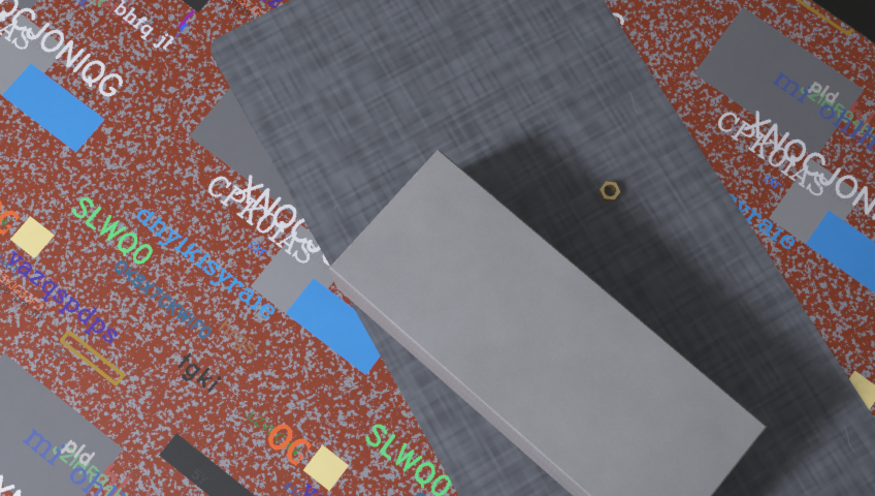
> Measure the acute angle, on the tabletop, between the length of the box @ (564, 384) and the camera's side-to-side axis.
41 degrees
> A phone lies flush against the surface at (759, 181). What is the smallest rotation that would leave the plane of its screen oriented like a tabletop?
0 degrees
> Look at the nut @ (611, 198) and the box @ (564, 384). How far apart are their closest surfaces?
5 cm
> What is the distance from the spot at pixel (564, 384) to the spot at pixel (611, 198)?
12 cm
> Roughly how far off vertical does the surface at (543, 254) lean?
90 degrees
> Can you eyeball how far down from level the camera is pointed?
77 degrees
